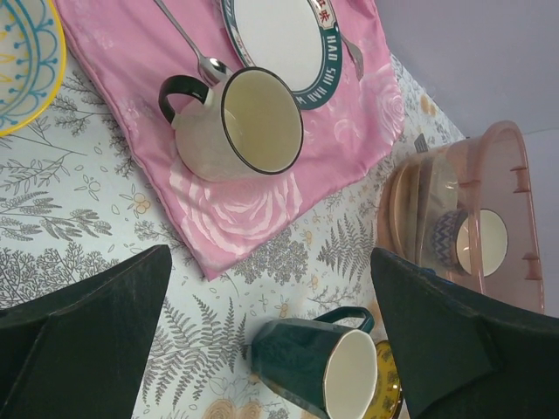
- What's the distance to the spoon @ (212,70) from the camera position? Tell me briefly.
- Depth: 340 millimetres.
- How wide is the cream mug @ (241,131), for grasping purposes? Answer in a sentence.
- I'd say 112 millimetres.
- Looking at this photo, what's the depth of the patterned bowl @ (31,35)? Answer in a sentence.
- I'd say 205 millimetres.
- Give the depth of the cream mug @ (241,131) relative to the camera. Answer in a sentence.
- It's about 346 millimetres away.
